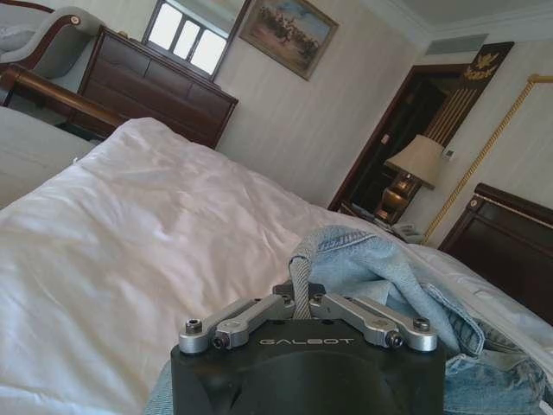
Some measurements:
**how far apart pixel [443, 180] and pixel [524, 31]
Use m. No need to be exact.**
1.24 m

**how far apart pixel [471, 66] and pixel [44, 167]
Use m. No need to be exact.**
3.17 m

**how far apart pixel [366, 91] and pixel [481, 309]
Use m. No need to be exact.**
3.03 m

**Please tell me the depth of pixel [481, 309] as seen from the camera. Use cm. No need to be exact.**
115 cm

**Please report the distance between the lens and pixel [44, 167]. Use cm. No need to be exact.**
100 cm

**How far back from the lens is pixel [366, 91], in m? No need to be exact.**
3.68 m

